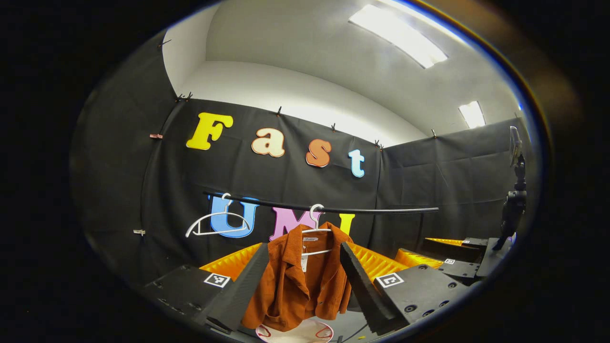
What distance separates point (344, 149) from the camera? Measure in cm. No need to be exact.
About 124 cm

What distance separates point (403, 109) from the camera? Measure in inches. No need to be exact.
About 78 in

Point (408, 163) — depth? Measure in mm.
About 1046 mm

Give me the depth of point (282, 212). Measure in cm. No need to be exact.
About 94 cm

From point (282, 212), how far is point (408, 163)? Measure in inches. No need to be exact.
About 42 in

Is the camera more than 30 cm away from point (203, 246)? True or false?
True

